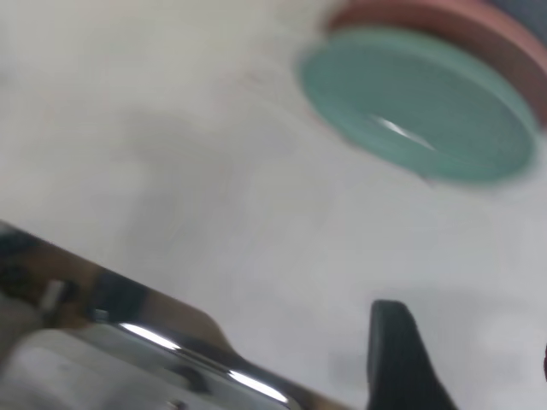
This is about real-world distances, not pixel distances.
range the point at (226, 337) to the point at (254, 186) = 15 cm
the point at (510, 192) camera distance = 48 cm
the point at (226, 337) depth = 50 cm
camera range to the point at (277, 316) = 49 cm
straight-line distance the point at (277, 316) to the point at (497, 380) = 20 cm
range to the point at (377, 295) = 48 cm
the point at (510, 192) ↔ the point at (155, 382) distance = 37 cm
